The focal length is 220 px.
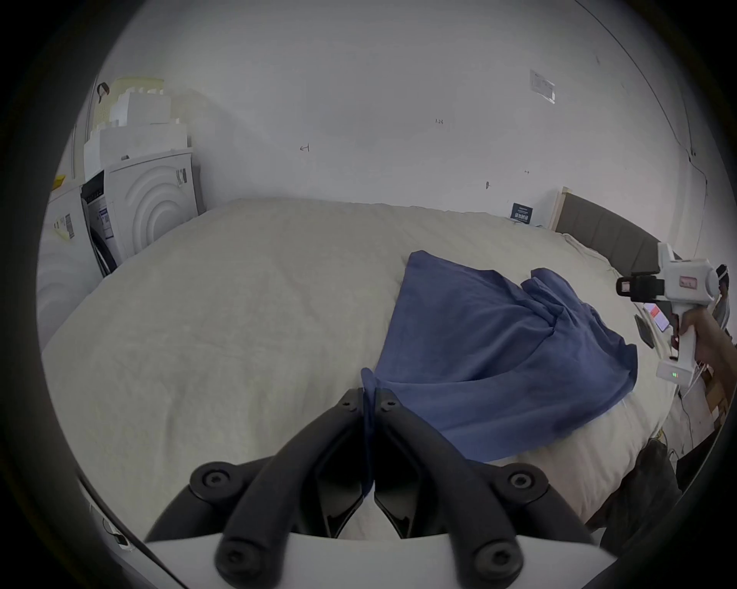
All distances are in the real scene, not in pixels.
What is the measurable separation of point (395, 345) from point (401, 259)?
0.240 metres

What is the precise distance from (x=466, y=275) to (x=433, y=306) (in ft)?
0.426

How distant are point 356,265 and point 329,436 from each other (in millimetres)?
359

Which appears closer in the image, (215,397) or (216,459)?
(216,459)

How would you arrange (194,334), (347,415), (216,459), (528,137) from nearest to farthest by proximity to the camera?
1. (347,415)
2. (216,459)
3. (194,334)
4. (528,137)

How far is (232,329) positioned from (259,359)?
2.76 inches

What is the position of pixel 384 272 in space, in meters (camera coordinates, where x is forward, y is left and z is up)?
(0.396, -0.029, 0.042)

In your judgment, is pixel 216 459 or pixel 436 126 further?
pixel 436 126

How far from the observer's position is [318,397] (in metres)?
0.195

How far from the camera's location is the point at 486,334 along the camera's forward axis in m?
0.262

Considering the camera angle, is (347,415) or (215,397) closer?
(347,415)

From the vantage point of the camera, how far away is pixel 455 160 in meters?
0.930

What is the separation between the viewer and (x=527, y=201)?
104.8cm

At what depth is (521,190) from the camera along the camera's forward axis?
1010 mm

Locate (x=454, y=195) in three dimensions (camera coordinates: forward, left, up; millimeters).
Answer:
(1035, -457, 538)

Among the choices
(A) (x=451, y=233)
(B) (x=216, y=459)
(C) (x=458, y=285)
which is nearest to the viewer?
(B) (x=216, y=459)

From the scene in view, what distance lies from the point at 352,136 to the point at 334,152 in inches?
4.57

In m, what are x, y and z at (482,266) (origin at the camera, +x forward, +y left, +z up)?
(0.467, -0.267, 0.068)

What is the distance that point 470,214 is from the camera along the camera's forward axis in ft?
3.189

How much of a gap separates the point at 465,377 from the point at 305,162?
3.589 ft

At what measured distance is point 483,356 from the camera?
0.766 ft

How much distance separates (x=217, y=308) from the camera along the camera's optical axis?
0.912 ft

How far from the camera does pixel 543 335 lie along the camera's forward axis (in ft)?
0.813
